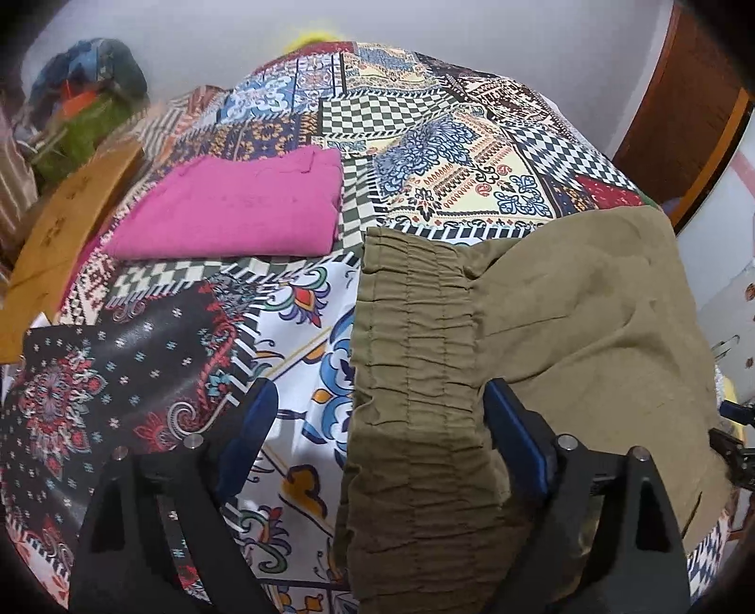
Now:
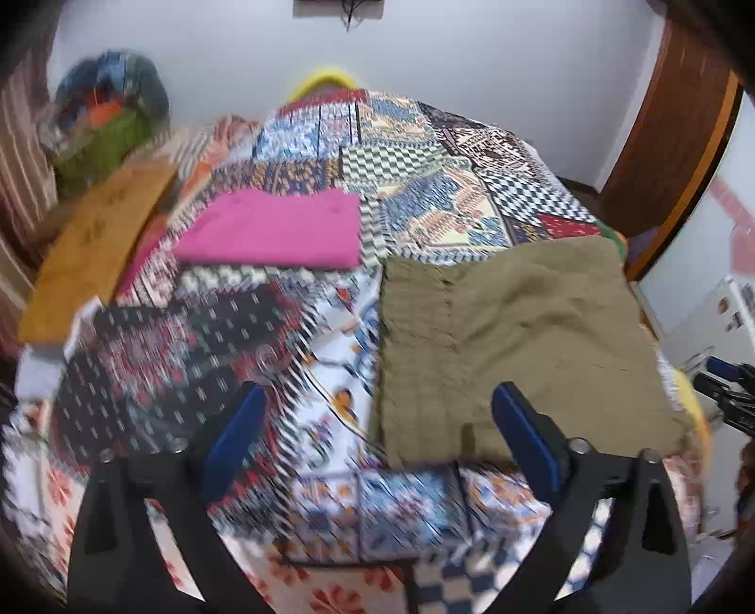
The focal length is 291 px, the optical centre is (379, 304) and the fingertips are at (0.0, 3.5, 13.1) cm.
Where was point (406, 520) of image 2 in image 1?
out of view
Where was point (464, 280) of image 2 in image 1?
[498, 269]
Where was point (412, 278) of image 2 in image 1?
[409, 266]
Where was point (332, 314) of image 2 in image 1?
[284, 331]
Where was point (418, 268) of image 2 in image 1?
[418, 248]
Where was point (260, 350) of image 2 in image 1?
[173, 398]
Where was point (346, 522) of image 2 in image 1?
out of view
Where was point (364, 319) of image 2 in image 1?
[334, 339]
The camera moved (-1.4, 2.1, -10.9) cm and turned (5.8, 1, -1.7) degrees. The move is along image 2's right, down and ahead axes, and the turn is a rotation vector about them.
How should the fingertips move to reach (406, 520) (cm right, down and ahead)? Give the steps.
Match in image 1: out of view, so can't triangulate
Depth by eye ~ 13.9 cm
Right of the camera ~ 1.6 cm
Down from the camera ~ 13.0 cm
From the fingertips = (right, down, depth) - fingertips = (1.6, 13.0, 13.9) - (0.0, 3.5, 13.1) = (1.6, 9.5, 0.8) cm
Between the fingers? no
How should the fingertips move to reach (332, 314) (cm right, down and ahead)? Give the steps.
Match in image 1: (284, 331)
Lens distortion: small
Without the rotation = (284, 331) rotated by (-5.8, -1, 1.7) degrees = (276, 358)
Parallax in x = 276 - 332 = -56 px
Pixels from centre = 276 - 379 = -103 px
Depth = (focal length * move right - pixels from centre * move ahead) / parallax = (291 * (-1.4) - (-103) * (-10.9)) / (-56) = (-407.4 - 1122.7) / (-56) = -1530.1 / (-56) = 27.3 cm
Right of the camera = (x - centre x) * depth / focal length = (332 - 379) * 27.3 / 291 = -4.4 cm
Down from the camera = (y - centre y) * depth / focal length = (314 - 304) * 27.3 / 291 = 0.9 cm
From the fingertips = (right, down, depth) - fingertips = (-4.4, 0.9, 27.3) - (0.0, 3.5, 13.1) = (-4.4, -2.6, 14.2) cm
Between the fingers? no
